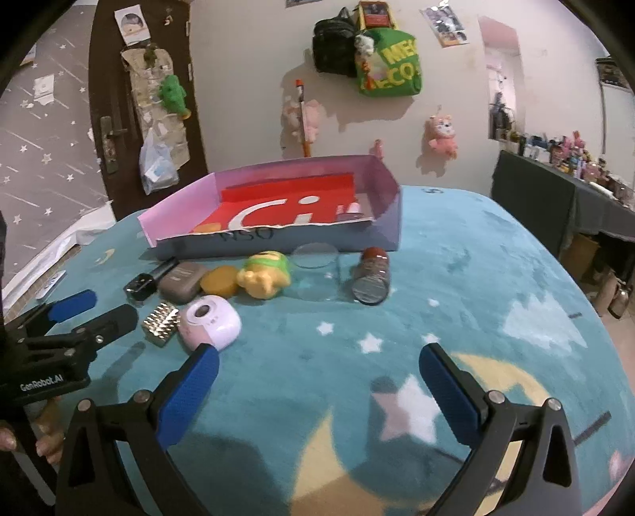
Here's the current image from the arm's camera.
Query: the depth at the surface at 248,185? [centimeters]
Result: About 42.3 centimeters.
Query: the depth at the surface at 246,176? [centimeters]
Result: About 41.4 centimeters.
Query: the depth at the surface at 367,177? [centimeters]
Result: About 39.6 centimeters.
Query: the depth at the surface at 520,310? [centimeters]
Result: About 15.0 centimeters.
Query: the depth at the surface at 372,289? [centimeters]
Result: About 17.6 centimeters.
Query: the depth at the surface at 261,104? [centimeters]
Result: About 109.4 centimeters.
